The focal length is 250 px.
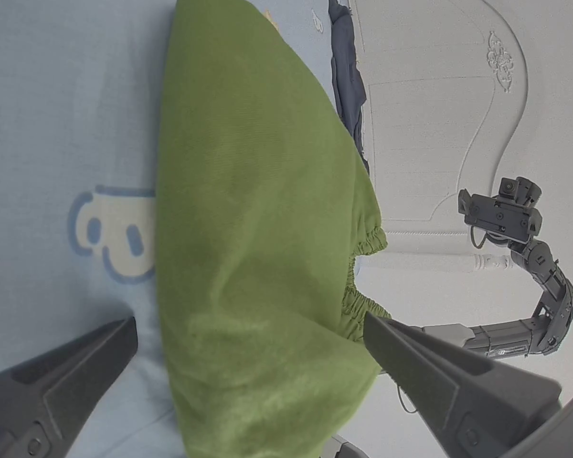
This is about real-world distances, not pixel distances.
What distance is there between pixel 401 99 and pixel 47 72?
3.197 ft

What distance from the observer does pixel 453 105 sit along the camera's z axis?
2.331 ft

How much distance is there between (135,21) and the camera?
0.065 meters

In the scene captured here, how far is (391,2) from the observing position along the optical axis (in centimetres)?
70.0

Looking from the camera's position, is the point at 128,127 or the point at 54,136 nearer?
the point at 54,136

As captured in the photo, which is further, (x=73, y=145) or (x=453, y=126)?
(x=453, y=126)

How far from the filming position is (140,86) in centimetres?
7.3

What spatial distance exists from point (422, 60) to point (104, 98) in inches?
40.16

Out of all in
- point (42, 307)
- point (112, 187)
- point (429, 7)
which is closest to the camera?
point (42, 307)

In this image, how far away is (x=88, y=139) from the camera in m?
0.061

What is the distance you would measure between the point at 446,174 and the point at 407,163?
14.2 centimetres

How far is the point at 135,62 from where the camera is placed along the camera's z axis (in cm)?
6.9

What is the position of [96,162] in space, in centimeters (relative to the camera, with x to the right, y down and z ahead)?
(-6.3, -2.1, 6.5)

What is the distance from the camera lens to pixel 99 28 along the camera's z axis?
5.4cm

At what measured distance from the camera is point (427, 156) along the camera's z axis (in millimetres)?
786

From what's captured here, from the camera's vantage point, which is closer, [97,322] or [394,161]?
[97,322]

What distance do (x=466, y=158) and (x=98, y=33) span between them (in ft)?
3.196

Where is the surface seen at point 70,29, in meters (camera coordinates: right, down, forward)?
(-0.068, -0.064, 0.045)

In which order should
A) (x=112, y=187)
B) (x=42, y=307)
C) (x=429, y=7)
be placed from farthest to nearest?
(x=429, y=7) → (x=112, y=187) → (x=42, y=307)

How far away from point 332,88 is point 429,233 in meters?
0.653

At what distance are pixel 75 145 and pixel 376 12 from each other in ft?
3.745

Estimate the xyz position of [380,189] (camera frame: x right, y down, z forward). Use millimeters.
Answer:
(344, -138, 875)
